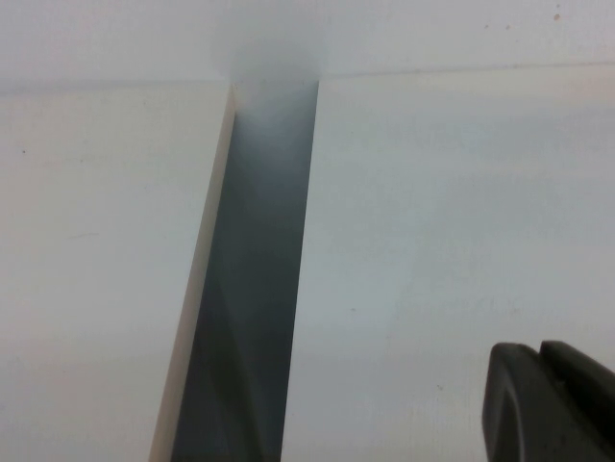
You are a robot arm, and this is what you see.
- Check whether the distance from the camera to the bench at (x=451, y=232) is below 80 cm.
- Yes
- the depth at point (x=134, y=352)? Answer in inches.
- About 13.8 in
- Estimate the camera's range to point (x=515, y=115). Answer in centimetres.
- About 51.8 cm
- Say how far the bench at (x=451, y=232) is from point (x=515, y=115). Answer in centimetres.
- About 17.5 cm
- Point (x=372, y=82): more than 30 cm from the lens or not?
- Yes
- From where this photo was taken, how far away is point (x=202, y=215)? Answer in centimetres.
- About 44.3 cm
